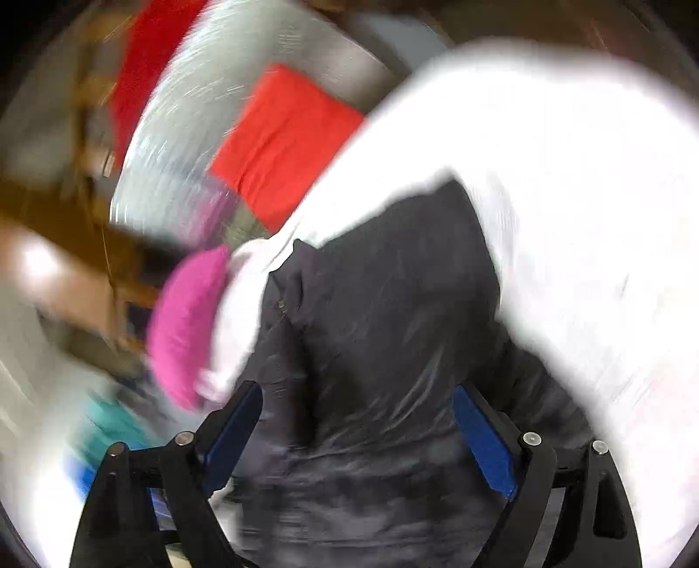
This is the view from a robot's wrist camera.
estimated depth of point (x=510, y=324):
15.1 centimeters
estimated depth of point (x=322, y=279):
30.2 centimeters
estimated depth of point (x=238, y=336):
55.6 centimeters
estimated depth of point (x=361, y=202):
34.6 centimeters
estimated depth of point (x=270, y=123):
57.0 centimeters
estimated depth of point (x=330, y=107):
52.2 centimeters
